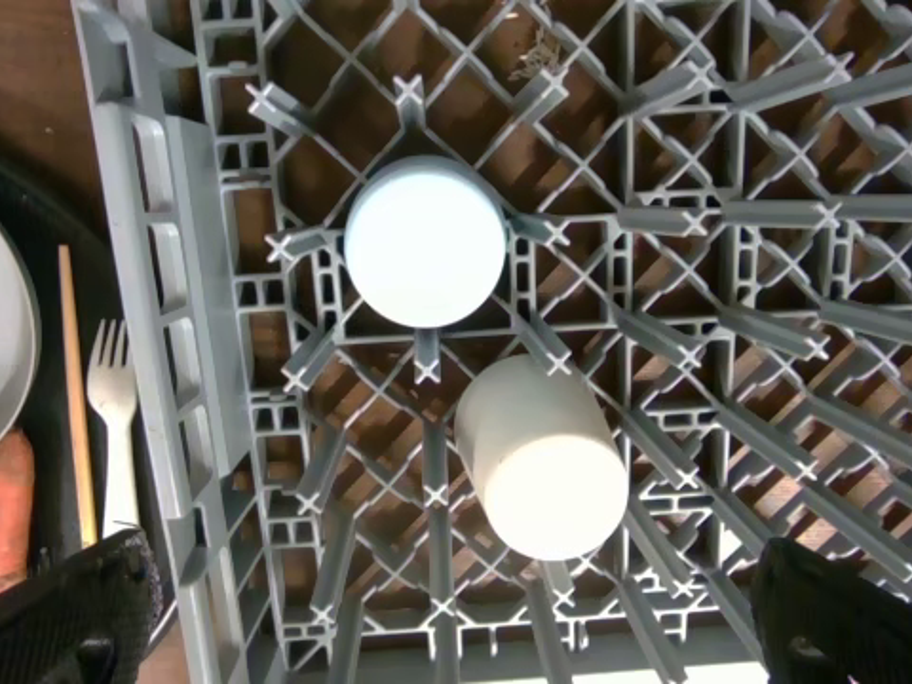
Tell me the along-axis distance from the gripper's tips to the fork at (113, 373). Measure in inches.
About 8.4 inches along the axis.
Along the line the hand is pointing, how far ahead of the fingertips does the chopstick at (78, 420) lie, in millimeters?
213 millimeters more.
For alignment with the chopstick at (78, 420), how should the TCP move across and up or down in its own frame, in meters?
The gripper should go 0.202 meters to the left and 0.107 meters down.
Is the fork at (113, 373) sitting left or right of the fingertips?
The fork at (113, 373)? left.
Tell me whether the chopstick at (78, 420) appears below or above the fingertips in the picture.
The chopstick at (78, 420) appears above the fingertips in the picture.
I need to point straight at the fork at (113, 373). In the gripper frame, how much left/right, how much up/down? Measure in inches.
To line the gripper up with the fork at (113, 373) in its own frame, it should move 7.0 inches to the left and 3.1 inches down.
